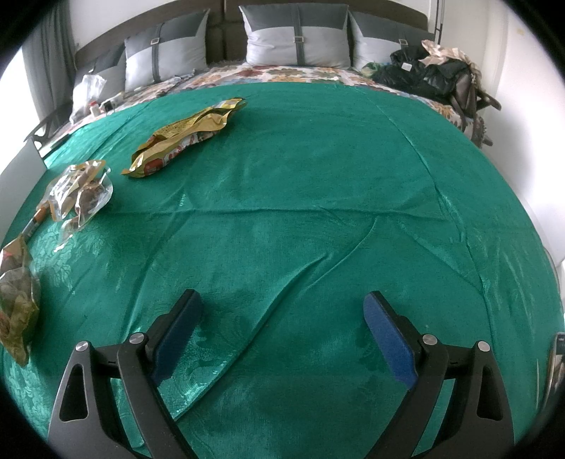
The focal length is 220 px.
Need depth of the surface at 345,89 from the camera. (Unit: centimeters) 36.1 cm
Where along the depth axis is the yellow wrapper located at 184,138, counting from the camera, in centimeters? 19.0 cm
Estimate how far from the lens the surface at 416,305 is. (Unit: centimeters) 10.7 cm
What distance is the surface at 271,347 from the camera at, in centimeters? 9.9 cm
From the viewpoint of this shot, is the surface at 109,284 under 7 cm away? No
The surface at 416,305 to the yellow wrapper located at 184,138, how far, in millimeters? 242 mm
